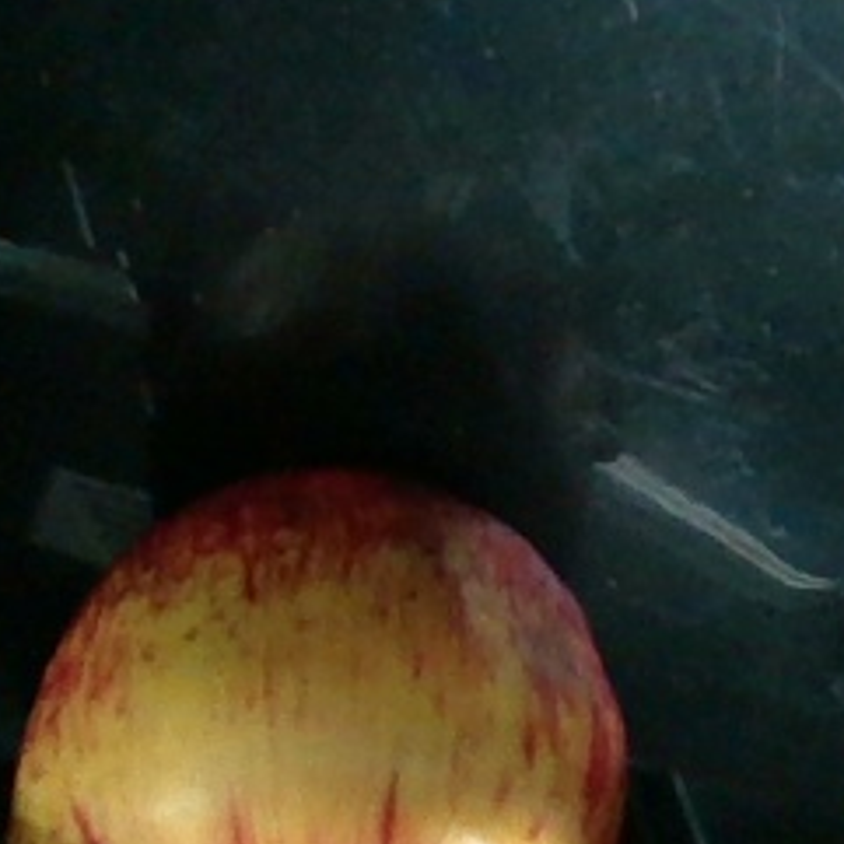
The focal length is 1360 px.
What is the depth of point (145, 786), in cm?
12.8
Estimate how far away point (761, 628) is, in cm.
18.6
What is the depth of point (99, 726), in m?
0.132
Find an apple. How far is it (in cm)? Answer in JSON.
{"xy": [309, 828], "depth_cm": 12.6}
